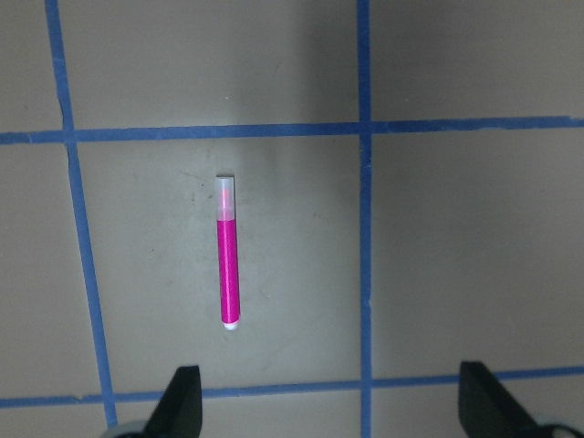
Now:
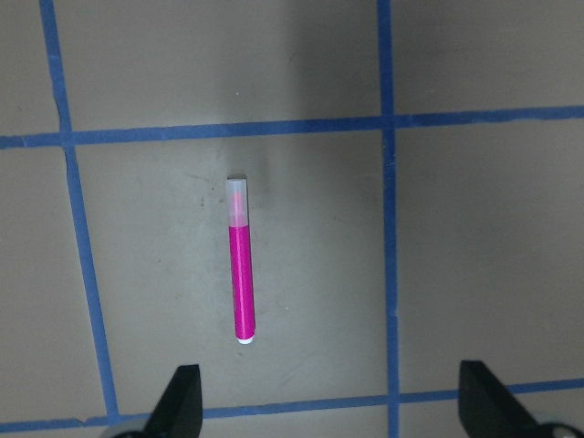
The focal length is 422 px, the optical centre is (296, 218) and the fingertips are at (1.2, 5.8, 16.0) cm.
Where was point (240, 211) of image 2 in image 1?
[227, 206]
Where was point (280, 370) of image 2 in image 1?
[262, 354]
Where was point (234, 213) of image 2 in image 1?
[222, 208]
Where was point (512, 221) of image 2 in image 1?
[479, 221]
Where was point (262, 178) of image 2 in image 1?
[248, 176]
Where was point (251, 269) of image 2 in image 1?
[237, 260]
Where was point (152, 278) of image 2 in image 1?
[146, 266]
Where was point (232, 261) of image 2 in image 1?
[219, 252]
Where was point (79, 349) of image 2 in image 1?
[77, 332]
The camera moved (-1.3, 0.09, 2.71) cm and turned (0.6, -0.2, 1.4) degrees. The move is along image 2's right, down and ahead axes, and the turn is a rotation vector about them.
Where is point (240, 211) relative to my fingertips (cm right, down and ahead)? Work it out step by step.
Match in image 1: (227, 206)
Lens distortion: small
With the camera's turn undone = (227, 206) rotated by (-0.6, 0.2, -1.4) degrees = (228, 212)
Shift in x = 228 - 240 = -12 px
Pixels from centre = 228 - 296 = -68 px
Depth = (focal length · move right - pixels from centre · move ahead) / shift = (422 · (-1.3) - (-68) · 2.71) / (-12) = (-548.6 - (-184.28)) / (-12) = -364.32 / (-12) = 30.4 cm
Right of the camera = (x - centre x) · depth / focal length = (240 - 296) · 30.4 / 422 = -4.0 cm
Down from the camera = (y - centre y) · depth / focal length = (211 - 218) · 30.4 / 422 = -0.5 cm
Offset = (right, down, depth) - fingertips = (-4.0, -0.5, 30.4) - (1.2, 5.8, 16.0) = (-5.2, -6.3, 14.4) cm
If I closed now, would that point be between the fingertips? no
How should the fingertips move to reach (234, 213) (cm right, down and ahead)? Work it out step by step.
Match in image 1: (222, 208)
Lens distortion: small, but there's too little parallax to triangulate reliably
Estimated depth ≈ 29.4 cm
Right of the camera = (x - centre x) · depth / focal length = (234 - 296) · 29.4 / 422 = -4.3 cm
Down from the camera = (y - centre y) · depth / focal length = (213 - 218) · 29.4 / 422 = -0.3 cm
Offset = (right, down, depth) - fingertips = (-4.3, -0.3, 29.4) - (1.2, 5.8, 16.0) = (-5.5, -6.1, 13.4) cm
If I closed now, would that point be between the fingertips? no
